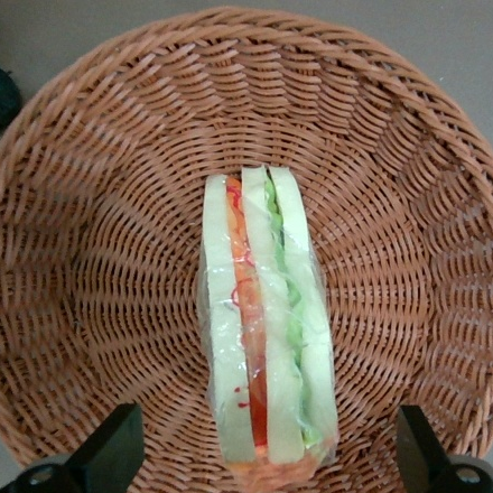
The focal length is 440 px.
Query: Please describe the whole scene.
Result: A sandwich with white bread, a red-orange filling and a green filling lies in clear wrap inside a round brown woven basket. The basket sits on a plain grey surface, and two dark gripper fingers reach in from the bottom corners. Part of a dark object shows at the left edge.
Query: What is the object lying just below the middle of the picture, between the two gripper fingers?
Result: A wrapped sandwich
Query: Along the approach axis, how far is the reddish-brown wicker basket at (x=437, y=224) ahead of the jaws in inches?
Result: 3.6 inches
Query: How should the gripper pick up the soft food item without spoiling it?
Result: Close gently on its sides with light force so the soft bread isn't squashed and the clear wrap doesn't tear.
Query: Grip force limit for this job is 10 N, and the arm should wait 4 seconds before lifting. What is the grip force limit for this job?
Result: 10 N
